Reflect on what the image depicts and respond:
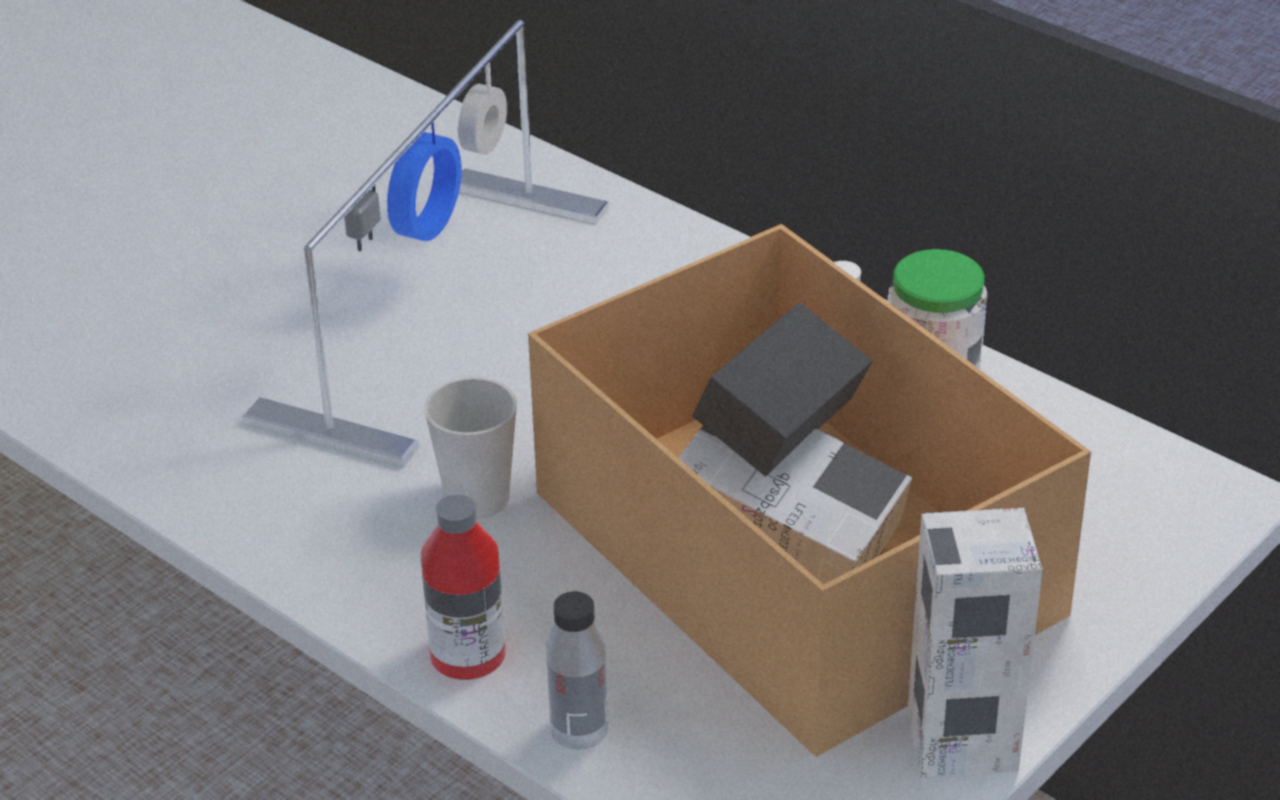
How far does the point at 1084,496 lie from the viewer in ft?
6.146

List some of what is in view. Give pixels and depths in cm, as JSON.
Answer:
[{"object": "charger", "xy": [363, 218], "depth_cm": 209.1}, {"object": "bottle", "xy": [576, 674], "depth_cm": 179.7}]

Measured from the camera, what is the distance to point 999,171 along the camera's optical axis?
8.069 ft

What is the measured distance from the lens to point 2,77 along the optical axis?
2.638 meters

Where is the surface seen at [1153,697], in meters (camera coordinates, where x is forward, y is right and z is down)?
(2.686, 0.564, 0.327)

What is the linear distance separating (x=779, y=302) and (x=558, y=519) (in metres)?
0.278

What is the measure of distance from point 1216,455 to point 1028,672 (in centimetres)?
43.7

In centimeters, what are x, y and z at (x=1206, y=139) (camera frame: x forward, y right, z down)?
(226.7, 52.5, -24.2)

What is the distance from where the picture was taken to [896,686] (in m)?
1.852

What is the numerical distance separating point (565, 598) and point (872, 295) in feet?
1.319

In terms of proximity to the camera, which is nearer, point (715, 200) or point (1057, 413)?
point (1057, 413)

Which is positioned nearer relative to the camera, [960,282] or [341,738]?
[960,282]

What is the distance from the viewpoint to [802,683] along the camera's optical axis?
1.809 metres

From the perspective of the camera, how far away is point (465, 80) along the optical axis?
222.2 centimetres

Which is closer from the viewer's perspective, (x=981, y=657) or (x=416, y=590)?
(x=981, y=657)

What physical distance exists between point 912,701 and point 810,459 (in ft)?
0.739

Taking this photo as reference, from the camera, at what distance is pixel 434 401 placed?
6.662 feet

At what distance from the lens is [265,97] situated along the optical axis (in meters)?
2.596
